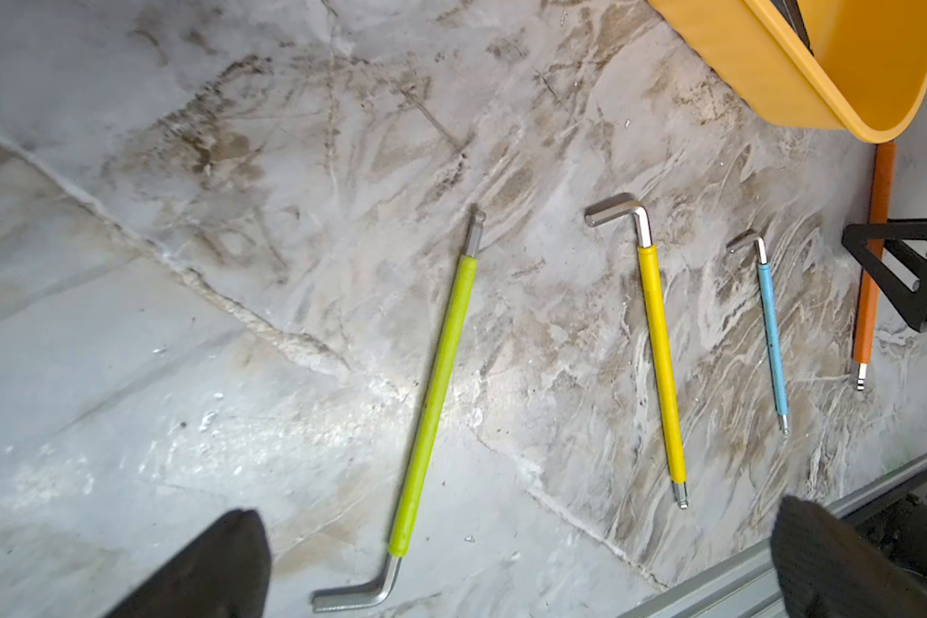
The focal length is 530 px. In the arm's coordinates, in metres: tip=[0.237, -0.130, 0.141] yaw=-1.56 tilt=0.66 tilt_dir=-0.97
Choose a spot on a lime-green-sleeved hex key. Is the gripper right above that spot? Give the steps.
Lime-green-sleeved hex key: pixel (343, 598)
Spot straight below the gripper: (339, 336)
Offset right in the image ≈ -0.002 m
Offset up in the image ≈ -0.103 m
Image right, in the arm's axes = (cos(yaw), sin(yaw)) = (cos(-1.56), sin(-1.56)) = (0.011, -1.000)
Image up, in the arm's axes = (-sin(yaw), cos(yaw)) = (1.000, 0.011)
Move = offset right · image right + offset up · image up = -0.002 · (0.011, -1.000) + (-0.103) · (1.000, 0.011) = (-0.103, 0.001) m
New position = tip + move = (0.237, -0.130) + (-0.103, 0.001) = (0.134, -0.129) m
Distance to move = √((-0.103)² + 0.001²) = 0.103 m
Lined up (within 0.02 m)? 0.103 ≥ 0.02, so no
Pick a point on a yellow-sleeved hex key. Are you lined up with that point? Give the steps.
Yellow-sleeved hex key: pixel (617, 207)
Spot straight below the gripper: (339, 336)
Offset right in the image ≈ 0.134 m
Offset up in the image ≈ 0.042 m
Image right, in the arm's axes = (cos(yaw), sin(yaw)) = (cos(-1.56), sin(-1.56)) = (0.011, -1.000)
Image up, in the arm's axes = (-sin(yaw), cos(yaw)) = (1.000, 0.011)
Move = offset right · image right + offset up · image up = 0.134 · (0.011, -1.000) + 0.042 · (1.000, 0.011) = (0.043, -0.134) m
New position = tip + move = (0.237, -0.130) + (0.043, -0.134) = (0.280, -0.264) m
Distance to move = √(0.043² + (-0.134)²) = 0.141 m
Lined up (within 0.02 m)? 0.141 ≥ 0.02, so no
